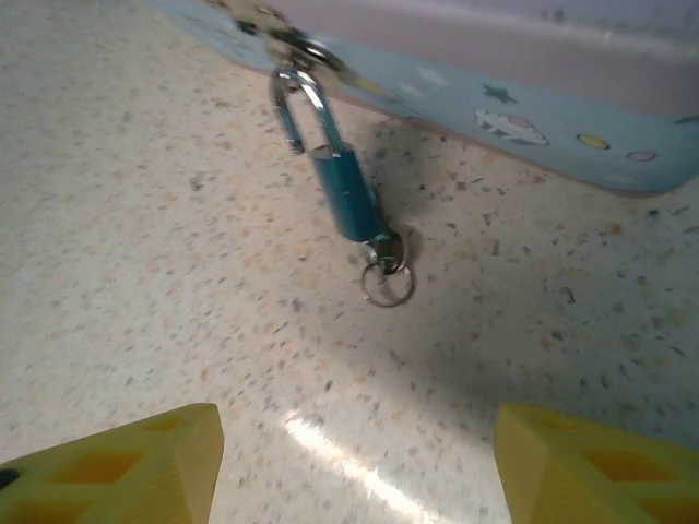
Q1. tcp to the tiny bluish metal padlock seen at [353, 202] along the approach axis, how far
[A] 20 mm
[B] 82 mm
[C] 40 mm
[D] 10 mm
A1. [C]

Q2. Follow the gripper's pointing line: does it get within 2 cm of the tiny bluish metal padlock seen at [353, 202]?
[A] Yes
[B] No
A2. [B]

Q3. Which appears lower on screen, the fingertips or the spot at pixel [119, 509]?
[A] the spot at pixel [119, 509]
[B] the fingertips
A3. [A]

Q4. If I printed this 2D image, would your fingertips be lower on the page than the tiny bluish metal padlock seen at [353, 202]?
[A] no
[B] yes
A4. [B]

